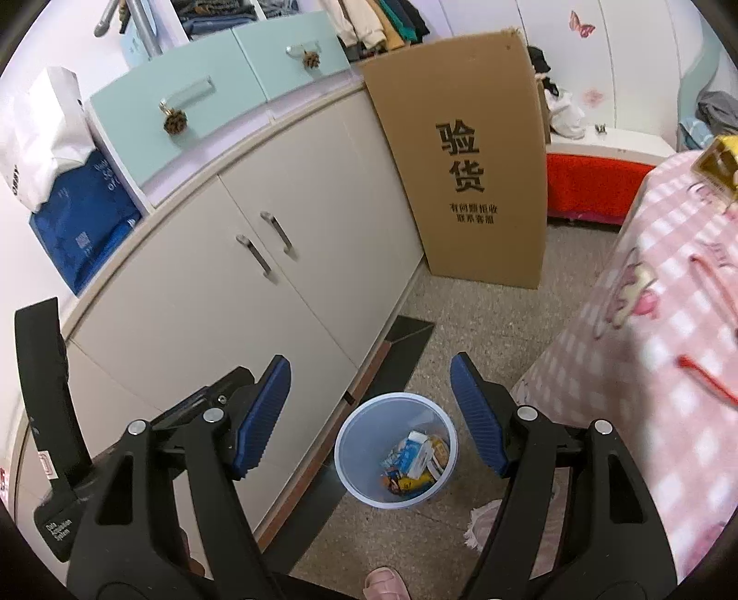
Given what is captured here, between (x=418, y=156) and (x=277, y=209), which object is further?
(x=418, y=156)

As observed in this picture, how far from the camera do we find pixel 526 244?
0.798 metres

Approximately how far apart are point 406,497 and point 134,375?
64.4cm

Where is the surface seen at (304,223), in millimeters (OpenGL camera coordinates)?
(-146, 135, -606)

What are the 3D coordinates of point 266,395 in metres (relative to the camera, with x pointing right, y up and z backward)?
(-0.036, -0.038, -0.088)

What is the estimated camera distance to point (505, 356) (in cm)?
78.4

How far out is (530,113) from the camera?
1.670ft

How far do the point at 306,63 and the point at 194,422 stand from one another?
32.70 inches

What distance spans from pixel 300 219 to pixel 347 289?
0.797 feet

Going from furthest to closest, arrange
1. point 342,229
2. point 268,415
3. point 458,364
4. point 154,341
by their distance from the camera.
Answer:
1. point 342,229
2. point 154,341
3. point 458,364
4. point 268,415

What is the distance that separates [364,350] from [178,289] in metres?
0.597

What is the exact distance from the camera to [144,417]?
1.105 feet

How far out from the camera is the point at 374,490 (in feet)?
1.774

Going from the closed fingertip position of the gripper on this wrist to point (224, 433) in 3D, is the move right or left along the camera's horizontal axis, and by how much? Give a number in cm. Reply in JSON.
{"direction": "left", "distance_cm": 4.4}

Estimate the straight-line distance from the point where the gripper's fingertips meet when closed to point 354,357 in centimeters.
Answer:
72.6

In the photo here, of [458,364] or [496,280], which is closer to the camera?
[458,364]

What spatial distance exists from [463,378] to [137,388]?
0.507 m

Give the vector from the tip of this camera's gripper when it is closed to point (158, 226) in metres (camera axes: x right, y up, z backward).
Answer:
(-0.336, 0.128, -0.222)

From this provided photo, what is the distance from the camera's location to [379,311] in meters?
0.912

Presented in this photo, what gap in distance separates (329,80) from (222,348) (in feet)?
2.552

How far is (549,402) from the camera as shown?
0.579 feet

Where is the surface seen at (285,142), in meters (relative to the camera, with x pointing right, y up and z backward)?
(-0.179, 0.294, -0.522)

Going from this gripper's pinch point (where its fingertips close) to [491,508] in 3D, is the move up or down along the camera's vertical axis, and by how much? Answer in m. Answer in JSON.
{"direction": "down", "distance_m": 0.274}

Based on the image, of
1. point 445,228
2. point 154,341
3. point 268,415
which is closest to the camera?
point 268,415

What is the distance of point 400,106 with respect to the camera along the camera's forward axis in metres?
0.660

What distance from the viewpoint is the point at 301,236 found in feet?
1.990

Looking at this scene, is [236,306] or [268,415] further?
[236,306]
